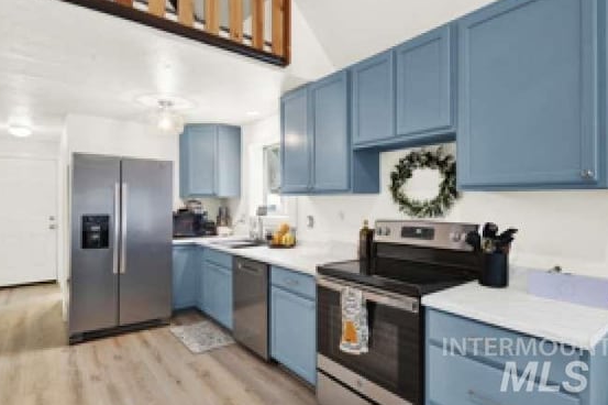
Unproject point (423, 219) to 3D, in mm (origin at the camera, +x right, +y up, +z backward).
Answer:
(800, -116, -2361)

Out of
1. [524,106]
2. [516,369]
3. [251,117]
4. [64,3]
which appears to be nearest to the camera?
[516,369]

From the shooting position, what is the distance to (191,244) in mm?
4203

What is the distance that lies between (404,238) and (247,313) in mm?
1537

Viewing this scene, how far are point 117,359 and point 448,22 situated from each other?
355cm

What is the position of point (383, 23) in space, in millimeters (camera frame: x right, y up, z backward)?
(547, 1233, -2477)

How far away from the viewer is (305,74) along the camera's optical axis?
9.54ft

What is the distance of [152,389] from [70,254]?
1629 mm

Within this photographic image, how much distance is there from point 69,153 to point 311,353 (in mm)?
3521

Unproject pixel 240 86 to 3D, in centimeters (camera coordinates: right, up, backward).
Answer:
(-56, 101, -313)

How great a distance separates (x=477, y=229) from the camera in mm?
1975

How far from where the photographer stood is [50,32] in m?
2.16

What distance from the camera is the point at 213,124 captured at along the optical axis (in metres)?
4.68

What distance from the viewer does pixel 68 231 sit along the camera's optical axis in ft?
11.4

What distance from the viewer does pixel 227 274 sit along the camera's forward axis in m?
3.49

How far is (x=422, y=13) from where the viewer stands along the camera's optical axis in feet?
7.43

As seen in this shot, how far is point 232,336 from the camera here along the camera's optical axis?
3.46 m

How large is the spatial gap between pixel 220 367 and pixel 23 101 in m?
3.27

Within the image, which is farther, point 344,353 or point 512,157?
point 344,353

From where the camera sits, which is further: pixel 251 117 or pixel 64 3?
pixel 251 117

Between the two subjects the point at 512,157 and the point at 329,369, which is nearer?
the point at 512,157

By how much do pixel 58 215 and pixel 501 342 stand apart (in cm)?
664

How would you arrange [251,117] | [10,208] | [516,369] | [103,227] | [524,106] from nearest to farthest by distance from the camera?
[516,369], [524,106], [103,227], [251,117], [10,208]
